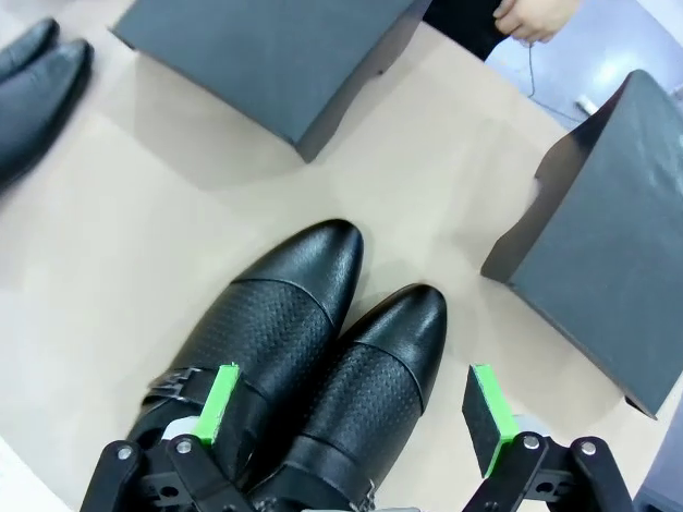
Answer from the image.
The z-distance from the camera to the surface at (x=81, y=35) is 12.7 in.
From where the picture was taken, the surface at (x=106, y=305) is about 11.0 in away.
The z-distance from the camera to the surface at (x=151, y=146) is 12.1 in.
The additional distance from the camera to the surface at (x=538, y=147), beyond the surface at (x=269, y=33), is 3.7 in.
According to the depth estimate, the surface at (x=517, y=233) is 11.5 in from the camera.
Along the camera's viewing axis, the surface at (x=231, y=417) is 4.3 in out.
